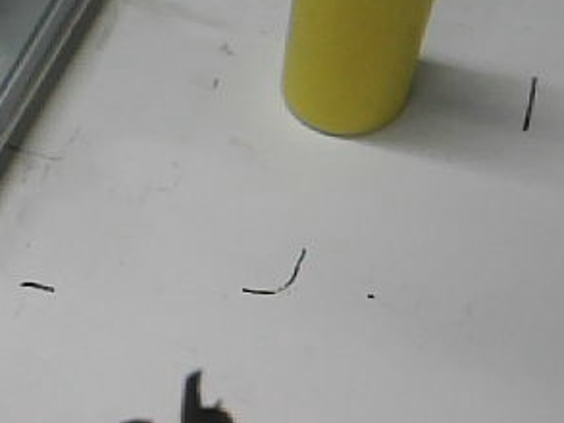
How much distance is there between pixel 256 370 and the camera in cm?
40.1

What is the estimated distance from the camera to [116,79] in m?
0.490

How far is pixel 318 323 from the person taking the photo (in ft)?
1.369

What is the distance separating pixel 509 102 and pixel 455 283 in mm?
116

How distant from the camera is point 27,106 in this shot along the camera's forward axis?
473 millimetres

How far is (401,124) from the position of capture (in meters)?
0.489

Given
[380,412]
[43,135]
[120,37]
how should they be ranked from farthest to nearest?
[120,37], [43,135], [380,412]

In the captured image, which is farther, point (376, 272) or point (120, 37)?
point (120, 37)

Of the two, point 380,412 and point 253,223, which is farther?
point 253,223

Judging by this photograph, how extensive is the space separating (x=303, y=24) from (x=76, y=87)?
0.414 ft

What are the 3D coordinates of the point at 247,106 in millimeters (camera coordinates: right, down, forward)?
(-18, -54, 487)

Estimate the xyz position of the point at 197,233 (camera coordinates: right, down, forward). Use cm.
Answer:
(-3.9, 1.0, 44.0)

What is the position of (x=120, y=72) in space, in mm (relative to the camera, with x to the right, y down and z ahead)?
(-85, -74, 493)

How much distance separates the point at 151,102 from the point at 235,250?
99 mm

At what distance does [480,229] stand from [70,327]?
19.4 cm

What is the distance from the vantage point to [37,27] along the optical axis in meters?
0.456

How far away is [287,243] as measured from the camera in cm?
44.1

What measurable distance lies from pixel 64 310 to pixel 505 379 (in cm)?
18.9

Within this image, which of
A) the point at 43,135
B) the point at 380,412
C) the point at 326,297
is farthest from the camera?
the point at 43,135

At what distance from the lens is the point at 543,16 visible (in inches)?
21.33

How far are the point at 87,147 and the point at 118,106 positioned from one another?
0.099 feet

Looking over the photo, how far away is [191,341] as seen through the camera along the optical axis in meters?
0.406

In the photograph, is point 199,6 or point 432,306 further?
point 199,6
